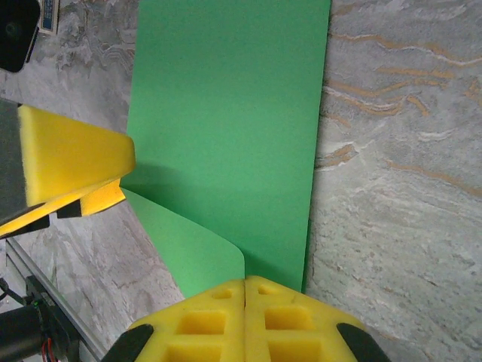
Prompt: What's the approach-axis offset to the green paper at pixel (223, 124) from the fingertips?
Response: 7.3 centimeters ahead.

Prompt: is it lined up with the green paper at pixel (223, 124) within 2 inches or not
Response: yes

